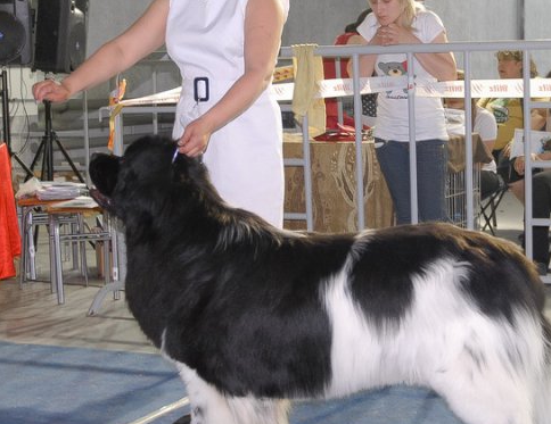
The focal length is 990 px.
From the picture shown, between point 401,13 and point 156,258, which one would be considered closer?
point 156,258

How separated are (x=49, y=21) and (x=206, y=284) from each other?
18.9ft

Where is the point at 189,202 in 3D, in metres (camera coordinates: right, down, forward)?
(-0.25, -0.03, 2.84)

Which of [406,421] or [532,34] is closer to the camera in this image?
[406,421]

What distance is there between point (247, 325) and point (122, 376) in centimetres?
161

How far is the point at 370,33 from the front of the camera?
5540mm

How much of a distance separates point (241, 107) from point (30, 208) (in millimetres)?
3801

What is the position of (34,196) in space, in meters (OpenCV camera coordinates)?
(-1.47, -0.10, 6.06)

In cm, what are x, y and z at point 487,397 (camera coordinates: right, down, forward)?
(56, 49, 266)

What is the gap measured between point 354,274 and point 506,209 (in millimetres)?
7210

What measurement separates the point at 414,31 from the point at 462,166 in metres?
1.24

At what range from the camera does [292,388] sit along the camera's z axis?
110 inches

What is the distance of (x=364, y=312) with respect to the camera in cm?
267

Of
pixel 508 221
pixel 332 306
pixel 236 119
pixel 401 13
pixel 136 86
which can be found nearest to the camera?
pixel 332 306

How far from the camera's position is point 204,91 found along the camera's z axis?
321 centimetres

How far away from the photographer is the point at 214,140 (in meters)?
3.23

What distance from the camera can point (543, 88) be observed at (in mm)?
5537

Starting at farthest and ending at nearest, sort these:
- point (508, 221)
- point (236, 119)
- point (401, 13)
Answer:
point (508, 221) → point (401, 13) → point (236, 119)

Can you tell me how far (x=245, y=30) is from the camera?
10.2 ft

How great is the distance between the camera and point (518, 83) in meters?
5.72

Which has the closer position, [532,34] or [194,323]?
[194,323]

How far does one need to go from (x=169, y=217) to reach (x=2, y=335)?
251 cm

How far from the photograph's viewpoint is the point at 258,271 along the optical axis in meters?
2.78
